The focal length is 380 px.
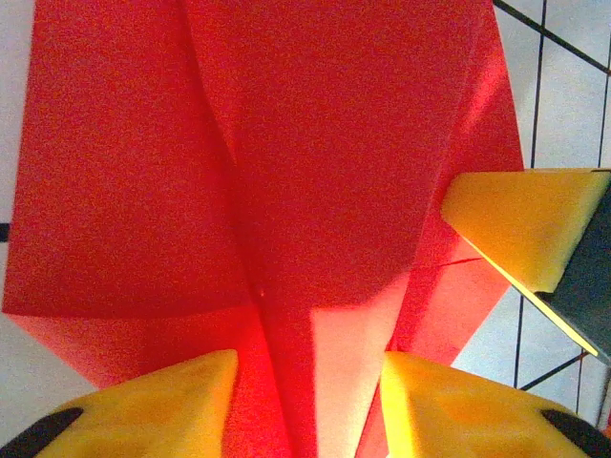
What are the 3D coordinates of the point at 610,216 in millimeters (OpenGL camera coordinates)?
(74, 4, -90)

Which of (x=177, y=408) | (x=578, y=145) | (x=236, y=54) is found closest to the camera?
(x=177, y=408)

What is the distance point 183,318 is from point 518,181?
0.315 ft

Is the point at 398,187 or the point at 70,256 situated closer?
the point at 70,256

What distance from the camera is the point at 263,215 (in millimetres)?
98

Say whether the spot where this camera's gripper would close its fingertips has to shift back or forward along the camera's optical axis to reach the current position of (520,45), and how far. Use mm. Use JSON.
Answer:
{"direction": "forward", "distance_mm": 92}

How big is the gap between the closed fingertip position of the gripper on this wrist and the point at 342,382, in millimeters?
18

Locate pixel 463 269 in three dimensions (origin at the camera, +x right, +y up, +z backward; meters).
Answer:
(0.060, -0.014, -0.141)

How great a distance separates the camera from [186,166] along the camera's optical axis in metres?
0.09

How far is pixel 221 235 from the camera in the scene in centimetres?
9.8

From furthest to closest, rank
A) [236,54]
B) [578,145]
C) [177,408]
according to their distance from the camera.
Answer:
[578,145] → [236,54] → [177,408]

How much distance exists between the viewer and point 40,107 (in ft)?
0.25

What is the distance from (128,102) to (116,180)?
0.69 inches

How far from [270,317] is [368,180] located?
46 mm

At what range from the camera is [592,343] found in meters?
0.10

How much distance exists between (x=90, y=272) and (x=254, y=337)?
0.143ft

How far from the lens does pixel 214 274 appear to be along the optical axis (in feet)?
0.32

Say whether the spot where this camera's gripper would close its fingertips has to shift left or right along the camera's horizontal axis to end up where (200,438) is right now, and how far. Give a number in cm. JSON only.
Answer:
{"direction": "left", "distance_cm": 1.9}

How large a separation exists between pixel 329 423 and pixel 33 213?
9.2cm

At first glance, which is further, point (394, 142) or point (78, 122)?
point (394, 142)

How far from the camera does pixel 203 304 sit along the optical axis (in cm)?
9.4

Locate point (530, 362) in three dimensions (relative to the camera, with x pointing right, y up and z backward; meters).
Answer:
(0.135, -0.078, -0.223)

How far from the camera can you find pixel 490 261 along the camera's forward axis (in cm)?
11.1

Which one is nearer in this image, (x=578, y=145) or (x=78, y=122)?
(x=78, y=122)

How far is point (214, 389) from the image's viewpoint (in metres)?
0.07

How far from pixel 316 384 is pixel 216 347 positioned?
0.099 ft

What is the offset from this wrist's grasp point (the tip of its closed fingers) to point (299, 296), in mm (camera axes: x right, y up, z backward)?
(-3, 17, -7)
